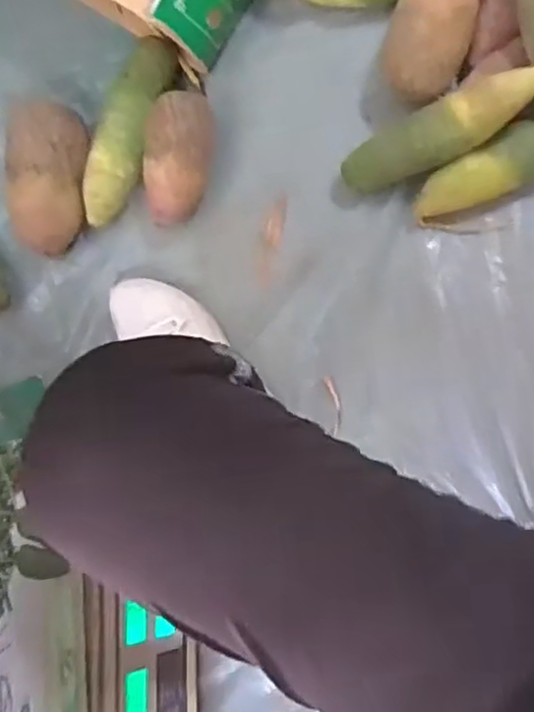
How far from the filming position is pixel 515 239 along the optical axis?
67.1 centimetres

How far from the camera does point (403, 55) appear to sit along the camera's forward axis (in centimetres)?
63.5

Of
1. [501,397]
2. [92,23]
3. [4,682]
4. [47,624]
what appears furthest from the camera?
[92,23]

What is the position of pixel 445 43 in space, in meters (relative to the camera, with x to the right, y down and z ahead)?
(0.177, -0.309, 0.631)

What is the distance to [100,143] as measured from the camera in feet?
2.40

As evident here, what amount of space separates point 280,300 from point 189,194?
0.15 m

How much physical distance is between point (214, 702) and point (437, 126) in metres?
0.65

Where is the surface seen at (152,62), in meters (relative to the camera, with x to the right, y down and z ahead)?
(-0.126, -0.329, 0.736)

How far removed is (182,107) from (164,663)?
0.59m

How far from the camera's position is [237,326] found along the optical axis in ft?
2.42

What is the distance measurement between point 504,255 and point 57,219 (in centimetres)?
49.0

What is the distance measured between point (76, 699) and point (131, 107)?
597 millimetres

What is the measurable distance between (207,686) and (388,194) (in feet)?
1.89

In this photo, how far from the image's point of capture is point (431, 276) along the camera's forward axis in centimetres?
70.4

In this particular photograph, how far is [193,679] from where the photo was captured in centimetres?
75.2

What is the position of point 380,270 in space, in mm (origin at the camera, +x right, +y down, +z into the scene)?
(125, -94, 717)

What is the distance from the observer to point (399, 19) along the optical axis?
0.64 m

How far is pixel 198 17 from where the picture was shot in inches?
26.45

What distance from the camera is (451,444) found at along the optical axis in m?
0.70

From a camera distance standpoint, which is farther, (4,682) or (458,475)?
(458,475)

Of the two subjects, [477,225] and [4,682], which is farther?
[477,225]

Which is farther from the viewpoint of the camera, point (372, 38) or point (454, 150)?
point (372, 38)

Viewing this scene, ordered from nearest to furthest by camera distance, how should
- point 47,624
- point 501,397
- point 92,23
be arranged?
point 47,624
point 501,397
point 92,23
